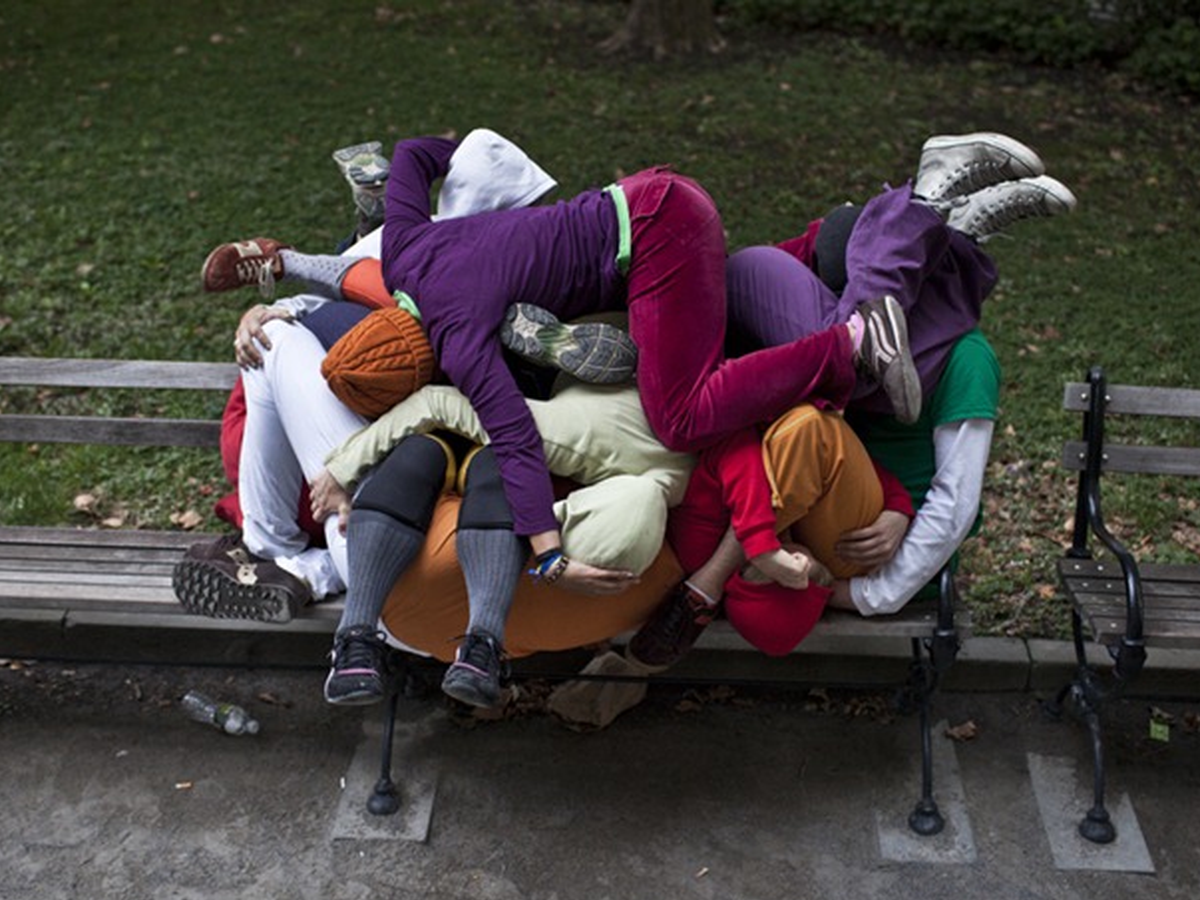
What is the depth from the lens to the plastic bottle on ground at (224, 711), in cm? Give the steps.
Opposite edges: (180, 701), (259, 729)
Physical span across the line of sight ≈ 24.9 cm
Span in pixels = sqrt((259 - 180)^2 + (729 - 701)^2) = 84 px
Focal length ≈ 1450 px
Depth = focal length * physical span / span in pixels = 1450 * 24.9 / 84 = 429.8 cm
